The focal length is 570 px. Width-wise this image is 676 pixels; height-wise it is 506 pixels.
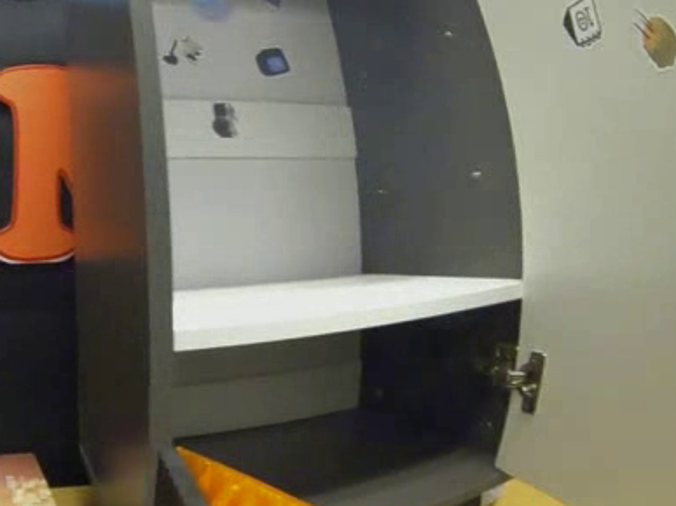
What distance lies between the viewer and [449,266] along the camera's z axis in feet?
2.011

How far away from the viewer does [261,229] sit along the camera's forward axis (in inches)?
25.92

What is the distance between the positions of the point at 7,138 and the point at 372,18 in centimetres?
51.4

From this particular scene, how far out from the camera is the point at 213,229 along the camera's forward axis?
62.7cm

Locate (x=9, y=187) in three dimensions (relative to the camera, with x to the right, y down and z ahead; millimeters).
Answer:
(-412, -95, 613)

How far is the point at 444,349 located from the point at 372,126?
312 mm

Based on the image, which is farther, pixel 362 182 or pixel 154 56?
pixel 362 182

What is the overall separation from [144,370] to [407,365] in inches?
15.88

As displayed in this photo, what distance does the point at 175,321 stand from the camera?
0.352m

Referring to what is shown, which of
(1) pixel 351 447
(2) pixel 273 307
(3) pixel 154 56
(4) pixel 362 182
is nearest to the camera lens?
(3) pixel 154 56

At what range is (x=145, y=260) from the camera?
1.028 ft

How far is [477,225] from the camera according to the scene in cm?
57.5

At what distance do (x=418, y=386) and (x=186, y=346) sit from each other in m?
0.397

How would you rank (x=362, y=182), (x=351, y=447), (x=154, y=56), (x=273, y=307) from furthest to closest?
1. (x=362, y=182)
2. (x=351, y=447)
3. (x=273, y=307)
4. (x=154, y=56)

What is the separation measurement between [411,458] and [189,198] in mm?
410

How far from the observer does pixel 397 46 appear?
639mm

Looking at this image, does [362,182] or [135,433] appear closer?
[135,433]

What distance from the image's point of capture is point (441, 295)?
458 millimetres

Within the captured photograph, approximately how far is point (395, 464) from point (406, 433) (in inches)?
3.27

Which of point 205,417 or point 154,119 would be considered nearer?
point 154,119

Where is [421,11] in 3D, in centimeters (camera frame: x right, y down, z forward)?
(12.7, -29.2, 59.3)

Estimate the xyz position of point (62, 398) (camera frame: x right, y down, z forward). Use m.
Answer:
(-0.354, 0.234, 0.670)

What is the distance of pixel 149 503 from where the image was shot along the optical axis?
324mm
